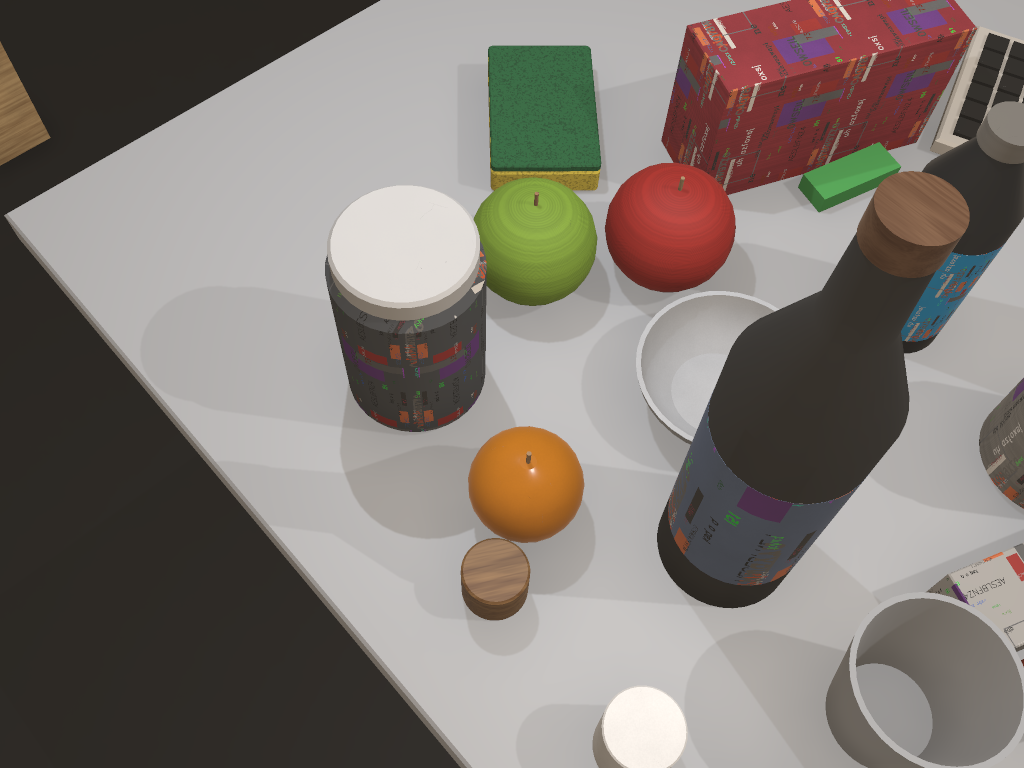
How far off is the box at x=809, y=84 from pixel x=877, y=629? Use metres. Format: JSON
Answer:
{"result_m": 0.332}
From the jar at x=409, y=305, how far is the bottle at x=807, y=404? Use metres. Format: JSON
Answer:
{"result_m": 0.200}
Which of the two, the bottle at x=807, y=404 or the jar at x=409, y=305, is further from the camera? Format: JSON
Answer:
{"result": "jar"}
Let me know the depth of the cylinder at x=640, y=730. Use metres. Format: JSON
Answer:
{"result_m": 0.489}
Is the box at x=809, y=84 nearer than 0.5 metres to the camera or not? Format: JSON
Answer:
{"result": false}
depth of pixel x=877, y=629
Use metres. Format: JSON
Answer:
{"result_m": 0.511}
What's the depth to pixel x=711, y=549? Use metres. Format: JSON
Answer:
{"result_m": 0.509}
